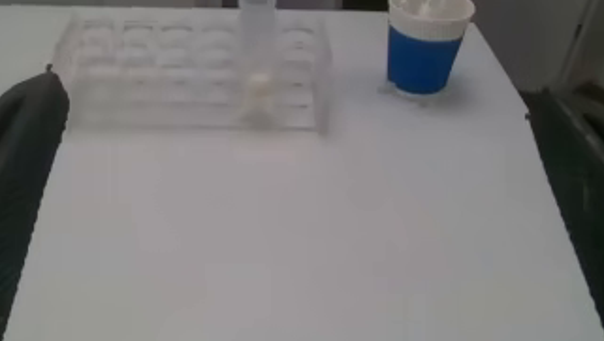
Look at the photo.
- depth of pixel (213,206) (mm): 472
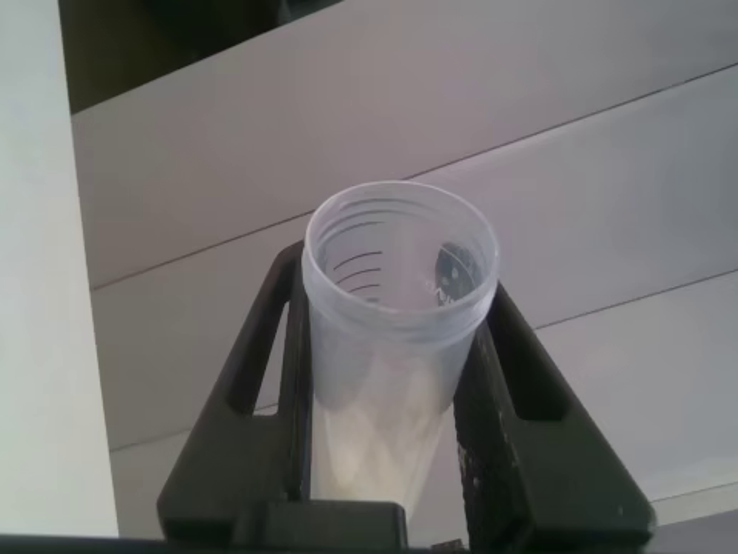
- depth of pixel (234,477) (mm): 67
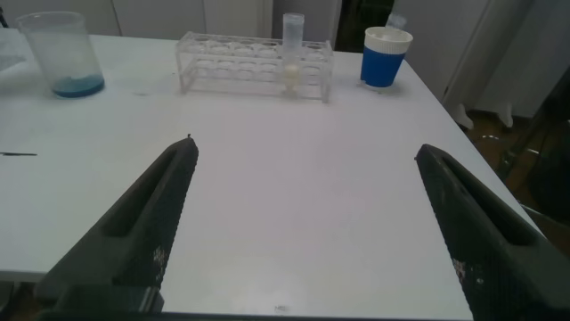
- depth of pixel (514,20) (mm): 1469
